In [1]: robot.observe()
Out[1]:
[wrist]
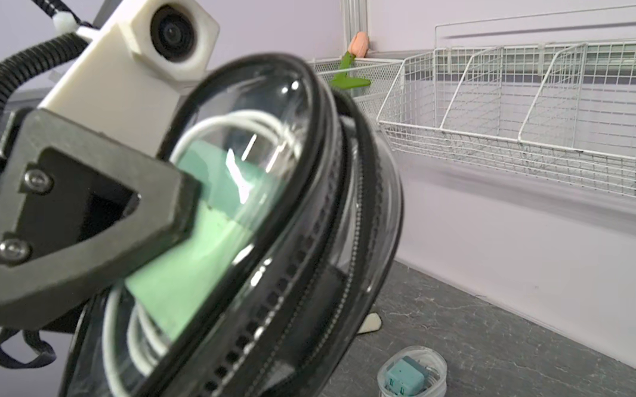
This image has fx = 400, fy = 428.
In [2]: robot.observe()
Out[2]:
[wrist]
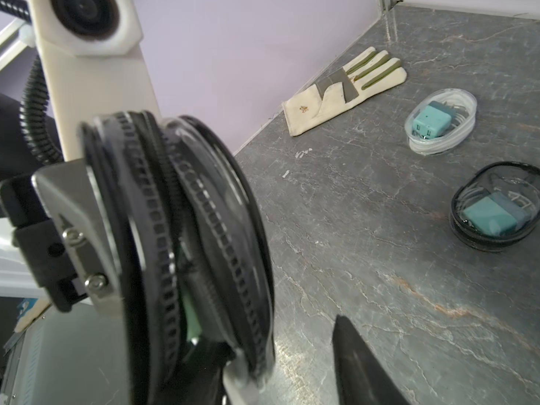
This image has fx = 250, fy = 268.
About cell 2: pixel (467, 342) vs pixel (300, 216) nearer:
pixel (467, 342)
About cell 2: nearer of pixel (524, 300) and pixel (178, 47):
pixel (524, 300)
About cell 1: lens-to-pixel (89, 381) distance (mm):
93
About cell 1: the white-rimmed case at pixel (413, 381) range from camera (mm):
499
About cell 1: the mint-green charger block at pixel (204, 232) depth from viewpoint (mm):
94
